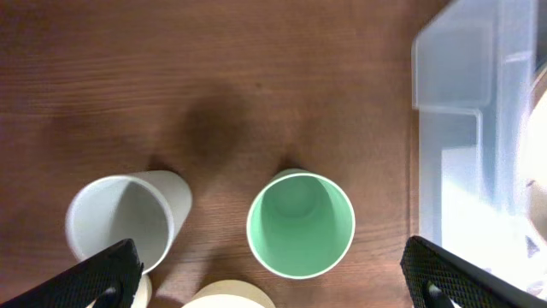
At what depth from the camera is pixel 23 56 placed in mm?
276

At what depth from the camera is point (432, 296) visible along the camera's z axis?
0.270 feet

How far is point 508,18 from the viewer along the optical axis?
0.260 m

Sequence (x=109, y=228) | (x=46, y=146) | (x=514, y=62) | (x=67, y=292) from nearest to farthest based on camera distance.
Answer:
(x=67, y=292)
(x=109, y=228)
(x=514, y=62)
(x=46, y=146)

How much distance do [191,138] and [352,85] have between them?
16.8 cm

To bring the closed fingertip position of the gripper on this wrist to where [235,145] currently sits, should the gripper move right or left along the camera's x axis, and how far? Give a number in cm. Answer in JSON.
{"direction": "left", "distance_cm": 3.8}

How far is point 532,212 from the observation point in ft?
0.912

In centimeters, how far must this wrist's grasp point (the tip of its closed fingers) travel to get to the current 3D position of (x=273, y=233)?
16.1

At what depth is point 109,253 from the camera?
80 millimetres

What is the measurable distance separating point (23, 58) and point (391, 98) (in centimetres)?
36.9

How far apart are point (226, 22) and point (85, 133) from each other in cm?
18.2

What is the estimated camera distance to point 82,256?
203 mm

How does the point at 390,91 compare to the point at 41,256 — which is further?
the point at 41,256

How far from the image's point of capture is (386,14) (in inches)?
10.43

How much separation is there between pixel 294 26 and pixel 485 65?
18.8cm

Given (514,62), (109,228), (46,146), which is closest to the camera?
(109,228)

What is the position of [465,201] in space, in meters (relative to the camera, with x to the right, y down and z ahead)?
(0.194, 0.047, 0.279)

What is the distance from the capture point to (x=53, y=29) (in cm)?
27.3

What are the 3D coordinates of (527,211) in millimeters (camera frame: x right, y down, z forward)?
(257, 57, 278)

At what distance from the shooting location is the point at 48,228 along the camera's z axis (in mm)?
293

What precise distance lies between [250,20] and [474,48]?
0.712 feet

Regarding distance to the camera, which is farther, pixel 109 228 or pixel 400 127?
pixel 400 127

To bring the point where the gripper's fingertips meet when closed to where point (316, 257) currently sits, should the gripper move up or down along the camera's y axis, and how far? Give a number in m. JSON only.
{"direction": "down", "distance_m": 0.046}

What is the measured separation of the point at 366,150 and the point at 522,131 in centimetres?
15.2

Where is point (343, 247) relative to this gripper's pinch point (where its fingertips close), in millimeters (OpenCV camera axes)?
(50, 33, 103)

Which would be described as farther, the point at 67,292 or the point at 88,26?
the point at 88,26

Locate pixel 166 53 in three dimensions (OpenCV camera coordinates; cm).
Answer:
(-10.7, -10.0, 27.3)
